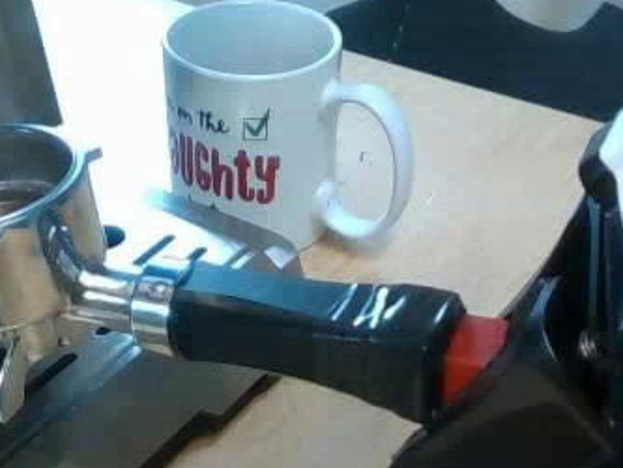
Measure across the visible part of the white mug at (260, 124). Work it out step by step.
Real size ≈ 10.8 cm
Endpoints: (168, 131), (403, 115)
Apparent size = √((403 - 168)² + (131 - 115)²) = 236 px
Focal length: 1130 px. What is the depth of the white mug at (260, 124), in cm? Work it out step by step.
Distance from the camera = focal length · real size / apparent size = 1130 · 10.8 / 236 = 51.7 cm
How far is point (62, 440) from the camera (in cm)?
37.4
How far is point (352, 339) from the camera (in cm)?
26.0
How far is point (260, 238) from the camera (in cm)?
45.9
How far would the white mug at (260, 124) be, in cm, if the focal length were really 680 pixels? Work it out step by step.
Distance from the camera = focal length · real size / apparent size = 680 · 10.8 / 236 = 31.1 cm
